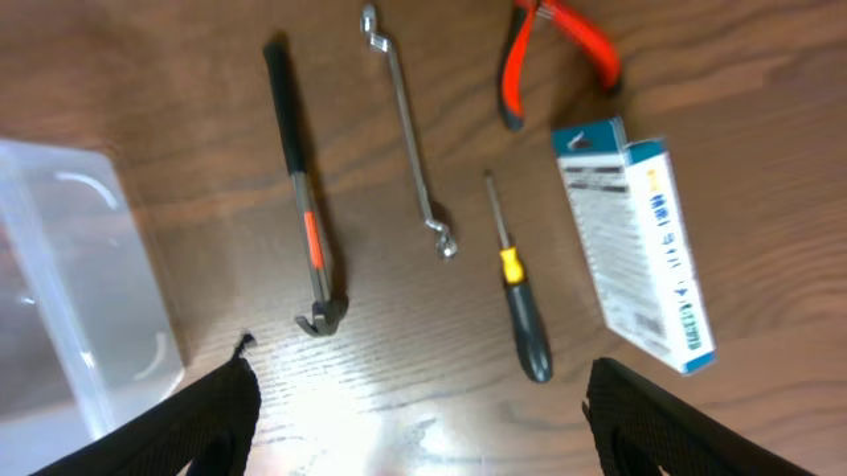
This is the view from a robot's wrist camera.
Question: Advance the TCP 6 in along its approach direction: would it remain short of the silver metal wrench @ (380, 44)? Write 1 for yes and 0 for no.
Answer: 1

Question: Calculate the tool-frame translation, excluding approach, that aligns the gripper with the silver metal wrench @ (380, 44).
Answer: Left: 1.0 in; up: 2.7 in.

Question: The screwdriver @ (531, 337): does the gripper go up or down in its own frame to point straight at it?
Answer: Down.

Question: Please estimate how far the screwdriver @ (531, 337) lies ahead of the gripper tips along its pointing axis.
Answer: Roughly 6.6 in.

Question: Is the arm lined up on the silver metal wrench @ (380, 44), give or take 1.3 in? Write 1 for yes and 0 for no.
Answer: 0

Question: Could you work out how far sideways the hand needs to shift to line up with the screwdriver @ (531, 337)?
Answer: Right: 3.0 in.

